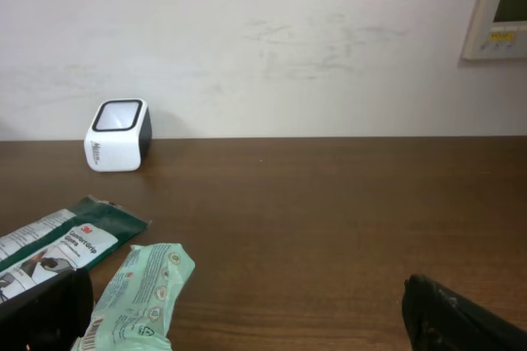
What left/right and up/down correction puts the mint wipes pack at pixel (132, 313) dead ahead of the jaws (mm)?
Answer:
left: 84, down: 129
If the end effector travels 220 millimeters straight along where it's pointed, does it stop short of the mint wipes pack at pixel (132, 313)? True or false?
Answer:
false
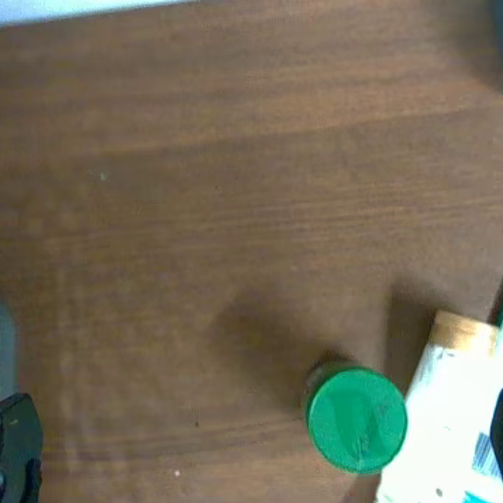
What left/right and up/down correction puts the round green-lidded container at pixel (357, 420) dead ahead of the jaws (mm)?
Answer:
right: 59, down: 158
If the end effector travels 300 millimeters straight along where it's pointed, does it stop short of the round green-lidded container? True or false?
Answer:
false
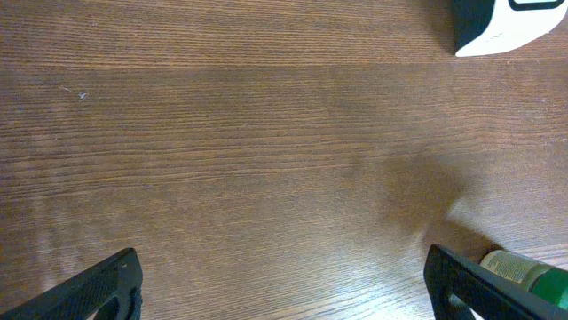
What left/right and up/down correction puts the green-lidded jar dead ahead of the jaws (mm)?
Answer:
right: 251, down: 153
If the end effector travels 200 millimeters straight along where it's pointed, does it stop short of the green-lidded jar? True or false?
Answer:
false
